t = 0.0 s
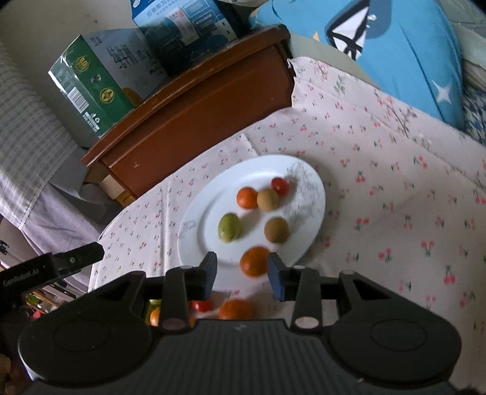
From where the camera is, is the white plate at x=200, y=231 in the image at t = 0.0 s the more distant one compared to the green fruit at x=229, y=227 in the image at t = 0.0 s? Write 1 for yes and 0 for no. 1
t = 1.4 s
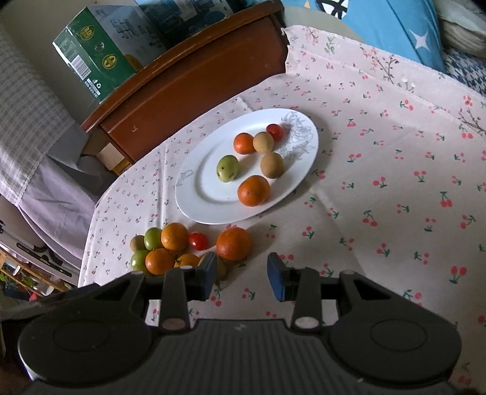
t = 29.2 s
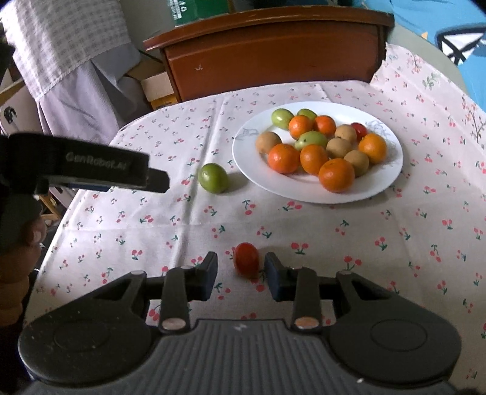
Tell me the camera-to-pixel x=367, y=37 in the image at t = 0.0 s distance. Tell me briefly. 14.8 cm.
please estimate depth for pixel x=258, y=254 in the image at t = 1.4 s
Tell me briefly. Roughly 20.3 cm from the viewpoint.
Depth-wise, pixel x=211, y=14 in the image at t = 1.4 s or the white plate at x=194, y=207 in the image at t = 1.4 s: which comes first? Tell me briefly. The white plate at x=194, y=207 in the image at t = 1.4 s is closer.
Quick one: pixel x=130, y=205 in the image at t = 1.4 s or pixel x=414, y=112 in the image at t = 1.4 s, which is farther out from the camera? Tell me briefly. It's pixel x=130, y=205 in the image at t = 1.4 s.
